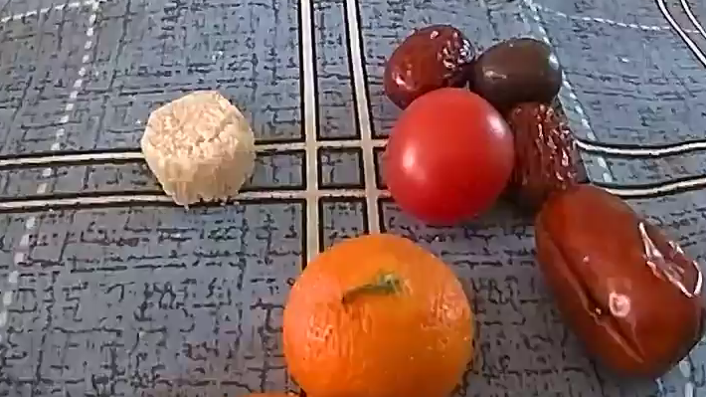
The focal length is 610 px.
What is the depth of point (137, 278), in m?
0.14
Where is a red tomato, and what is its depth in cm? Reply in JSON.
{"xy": [446, 153], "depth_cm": 13.0}
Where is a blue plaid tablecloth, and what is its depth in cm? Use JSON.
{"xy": [121, 12], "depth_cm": 19.6}
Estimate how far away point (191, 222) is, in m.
0.14
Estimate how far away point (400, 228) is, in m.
0.14
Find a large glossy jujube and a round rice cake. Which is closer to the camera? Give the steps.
Large glossy jujube: at (620, 281), depth ≈ 11.0 cm
Round rice cake: at (198, 146), depth ≈ 13.9 cm
Comparison: 11.0 < 13.9
Closer: large glossy jujube
